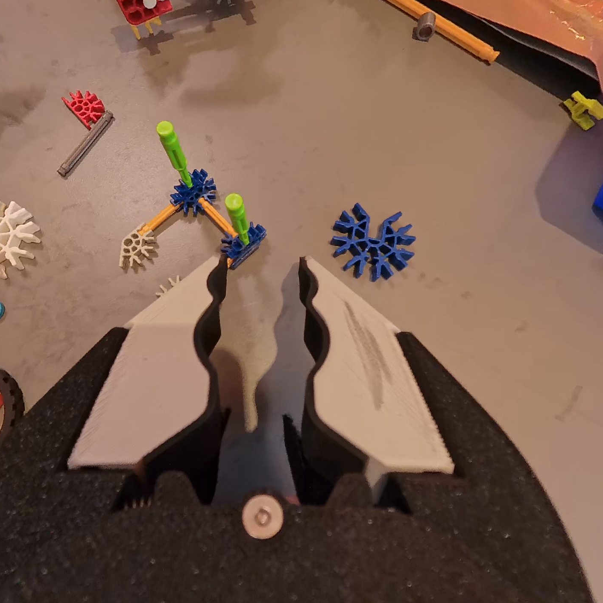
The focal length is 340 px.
(1) Say the depth of pixel (x=156, y=213). Report lengths in centimetres. Answer in JSON.
Solution: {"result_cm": 15.7}
(2) I'm wondering how far pixel (x=156, y=213) is from pixel (x=545, y=40). Report lengths in centimetres. Answer in JSON.
Solution: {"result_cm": 21.3}
(3) Any idea how far pixel (x=118, y=77) is from pixel (x=6, y=270), in centimetres? Answer in JSON.
Solution: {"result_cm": 11.6}
(4) Give me the range from the camera to pixel (x=545, y=40). Report lengths in centimetres. Answer in JSON.
Solution: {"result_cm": 18.6}
(5) I'd like to know the distance between pixel (x=231, y=346) and pixel (x=542, y=482). Report lengths in centimetres. Answer in JSON.
Solution: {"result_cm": 13.7}
(6) Could you estimate how much farther pixel (x=118, y=77) is from the camera than pixel (x=231, y=346), in centimetres? Answer in JSON.
Solution: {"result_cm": 2.5}
(7) How far off is pixel (x=454, y=320) from whoever took this picture, in centimetres? Answer in JSON.
Solution: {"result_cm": 16.3}
(8) What's the depth of pixel (x=6, y=270) in this frame, in centimetres? Answer in JSON.
Solution: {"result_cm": 14.0}
